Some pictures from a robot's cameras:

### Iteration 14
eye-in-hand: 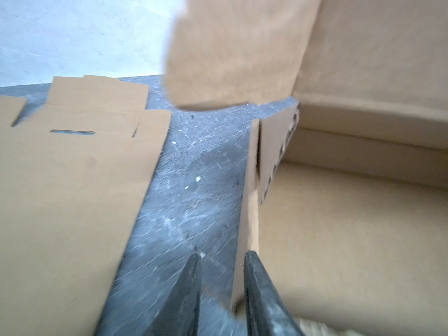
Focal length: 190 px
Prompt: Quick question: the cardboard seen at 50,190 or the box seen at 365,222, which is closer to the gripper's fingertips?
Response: the box


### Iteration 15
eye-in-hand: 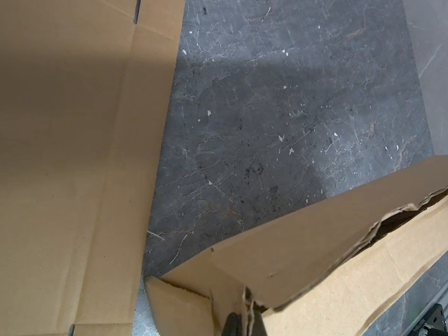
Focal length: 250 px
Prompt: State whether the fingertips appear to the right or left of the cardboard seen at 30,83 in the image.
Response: right

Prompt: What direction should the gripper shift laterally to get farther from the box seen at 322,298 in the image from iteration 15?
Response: left

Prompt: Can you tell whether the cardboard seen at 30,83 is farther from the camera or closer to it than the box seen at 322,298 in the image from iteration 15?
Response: farther

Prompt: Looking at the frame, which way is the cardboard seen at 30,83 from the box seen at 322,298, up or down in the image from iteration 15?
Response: up

